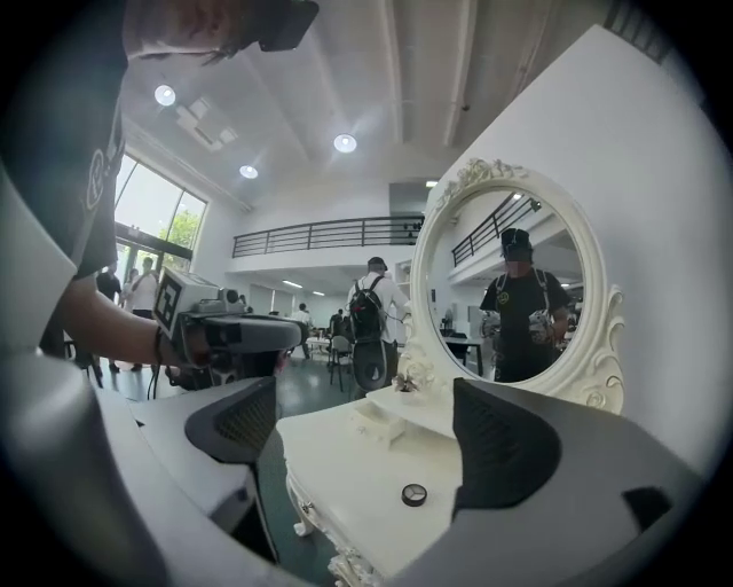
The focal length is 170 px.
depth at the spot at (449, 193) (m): 0.50
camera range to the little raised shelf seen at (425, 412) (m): 0.44
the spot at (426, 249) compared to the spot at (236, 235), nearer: spot at (426, 249)
